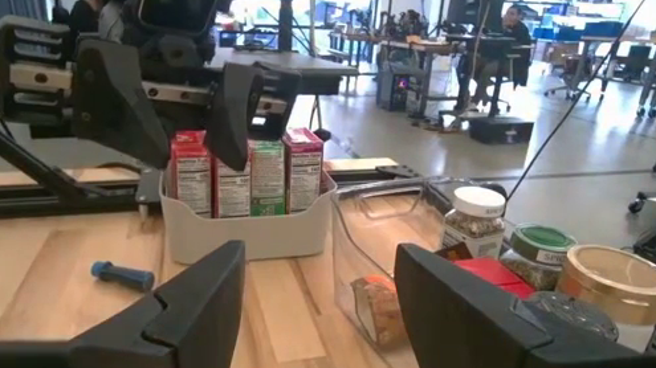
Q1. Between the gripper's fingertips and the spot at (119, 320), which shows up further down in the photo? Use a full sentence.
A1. In the photo, the spot at (119, 320) appears further down.

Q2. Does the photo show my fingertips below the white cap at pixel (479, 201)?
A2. Yes.

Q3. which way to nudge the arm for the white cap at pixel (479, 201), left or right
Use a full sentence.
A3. Compared with the jaws, the white cap at pixel (479, 201) is off to the right.

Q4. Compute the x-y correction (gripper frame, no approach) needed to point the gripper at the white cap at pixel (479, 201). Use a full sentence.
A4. Aligning the claw with the white cap at pixel (479, 201) in the gripper's own frame takes 6.3 inches right and 3.8 inches down.

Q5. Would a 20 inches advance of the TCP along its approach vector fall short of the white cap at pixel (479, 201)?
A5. no

